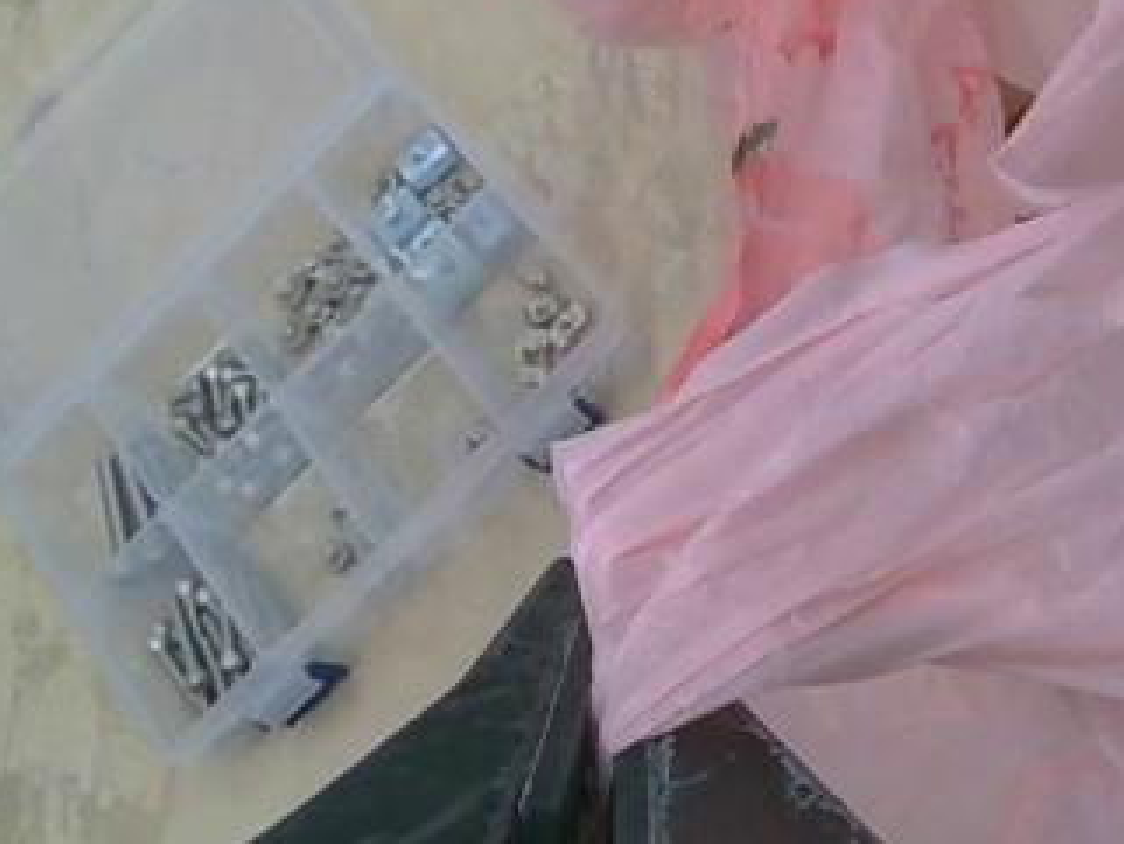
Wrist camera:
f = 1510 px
Should the operator aim the camera further right or left to frame the box seen at column 271, row 320 in the middle?
(1) right (2) left
Answer:
2
Is the strip of image to the left of the box seen at column 271, row 320 wider than the strip to its right?
(1) yes (2) no
Answer:
2
Suppose two grippers wait at opposite side edges of the image. Which one, right or left, has the longer reach to the bag seen at column 992, row 488?
(1) left (2) right
Answer:
1
